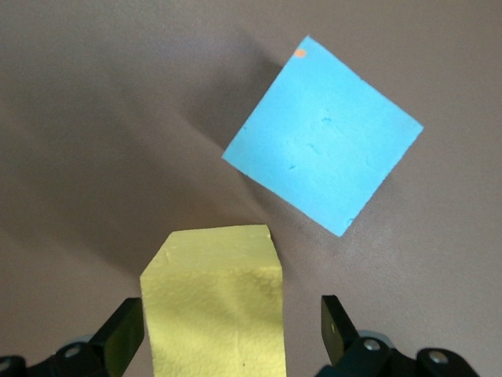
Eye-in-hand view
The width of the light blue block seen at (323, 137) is 59 millimetres.
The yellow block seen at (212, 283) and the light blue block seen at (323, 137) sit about 75 millimetres from each other.
